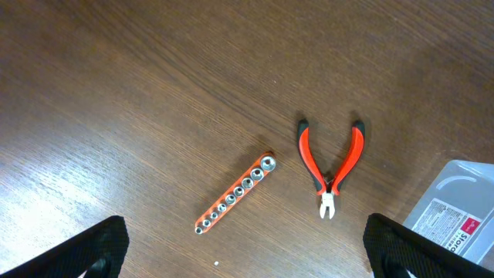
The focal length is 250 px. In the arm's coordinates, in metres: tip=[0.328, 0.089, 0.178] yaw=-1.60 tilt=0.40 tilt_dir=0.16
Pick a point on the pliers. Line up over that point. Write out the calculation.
Pliers: at (328, 188)
Spot straight below the gripper: (259, 160)
Gap right in the image ≈ 0.075 m
Gap up in the image ≈ -0.030 m
Image right, in the arm's axes = (cos(yaw), sin(yaw)) = (cos(-1.60), sin(-1.60)) = (-0.029, -1.000)
Image up, in the arm's axes = (-sin(yaw), cos(yaw)) = (1.000, -0.029)
Move = gap right * image right + gap up * image up = 0.075 * (-0.029, -1.000) + (-0.030) * (1.000, -0.029) = (-0.032, -0.074) m
New position = tip + move = (0.328, 0.089) + (-0.032, -0.074) = (0.296, 0.015) m
Distance to move = sqrt((-0.032)^2 + (-0.074)^2) = 0.081 m
Lined up to begin with (within 0.02 m)? 0.081 >= 0.02, so no
